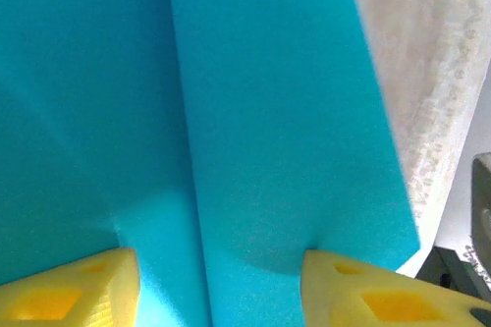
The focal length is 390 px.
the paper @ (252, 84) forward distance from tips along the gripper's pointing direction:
0.5 inches.
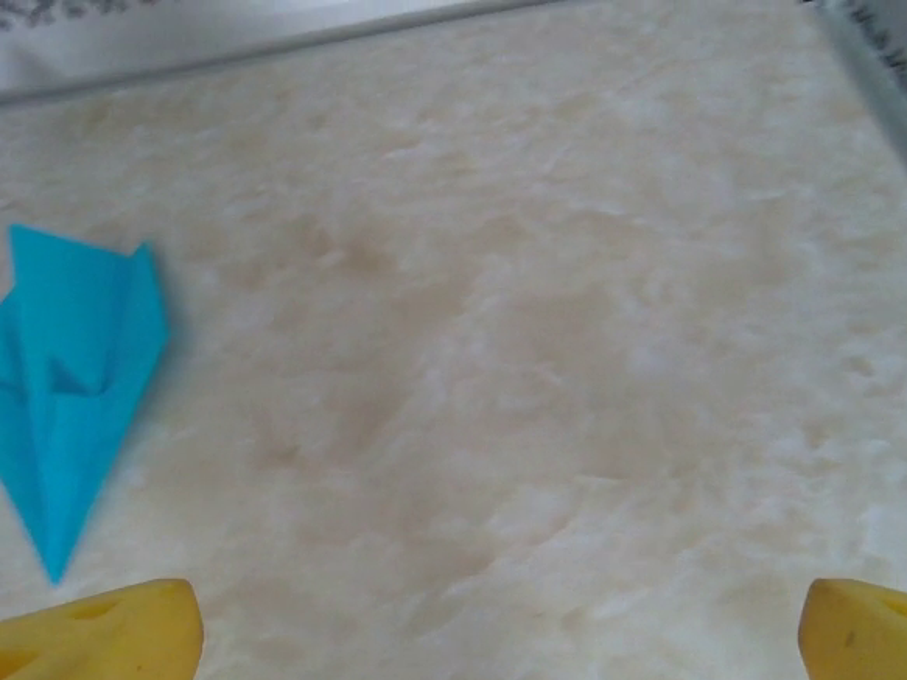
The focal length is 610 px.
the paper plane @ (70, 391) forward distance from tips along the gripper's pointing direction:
9.1 inches.
